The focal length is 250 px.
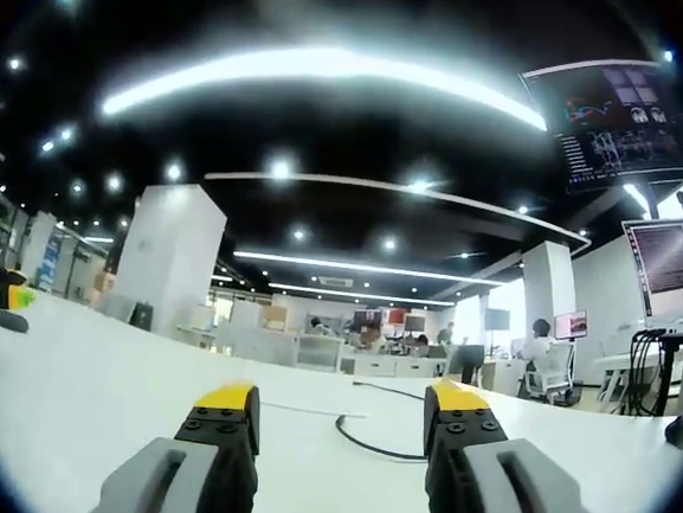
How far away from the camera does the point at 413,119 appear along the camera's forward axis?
2.13 meters

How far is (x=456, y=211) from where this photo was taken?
3.48 m

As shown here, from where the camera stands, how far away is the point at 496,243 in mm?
4134

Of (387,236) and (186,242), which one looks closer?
(186,242)

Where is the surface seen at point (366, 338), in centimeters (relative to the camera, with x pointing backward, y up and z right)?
(-385.0, -130.5, 40.0)

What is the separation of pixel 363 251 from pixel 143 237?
4136mm

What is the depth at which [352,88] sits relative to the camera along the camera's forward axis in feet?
6.22

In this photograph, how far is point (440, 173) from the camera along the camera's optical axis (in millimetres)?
2807

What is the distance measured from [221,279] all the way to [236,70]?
4932 millimetres

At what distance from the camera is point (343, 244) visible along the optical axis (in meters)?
5.13

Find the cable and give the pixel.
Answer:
(367, 447)

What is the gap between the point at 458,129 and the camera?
211.9cm

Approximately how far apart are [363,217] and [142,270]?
133.06 inches

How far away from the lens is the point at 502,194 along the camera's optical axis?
286.6 centimetres

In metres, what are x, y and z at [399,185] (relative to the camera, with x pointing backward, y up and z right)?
(-2.875, 0.856, 0.695)

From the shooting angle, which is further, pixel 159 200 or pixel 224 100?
pixel 159 200

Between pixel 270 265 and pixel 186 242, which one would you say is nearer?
pixel 186 242

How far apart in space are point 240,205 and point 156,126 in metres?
2.10
